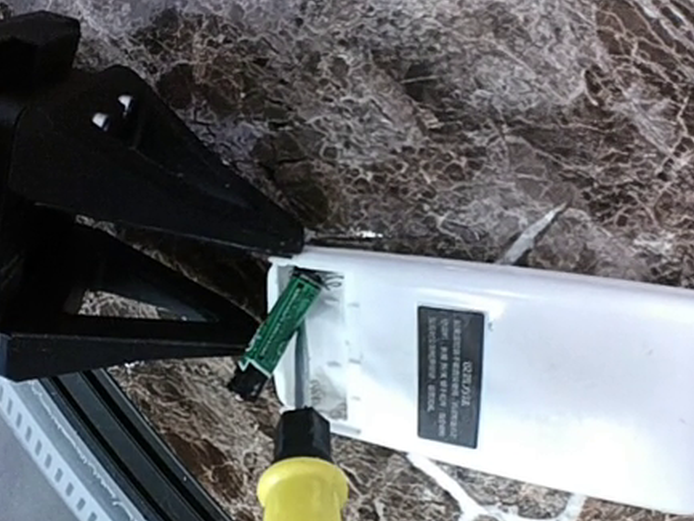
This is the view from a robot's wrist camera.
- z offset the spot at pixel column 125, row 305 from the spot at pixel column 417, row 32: 7.3 cm
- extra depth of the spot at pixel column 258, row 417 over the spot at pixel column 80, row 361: 5.0 cm
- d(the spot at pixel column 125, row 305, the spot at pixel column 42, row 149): 11.3 cm
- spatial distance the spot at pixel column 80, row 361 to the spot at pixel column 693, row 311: 15.5 cm
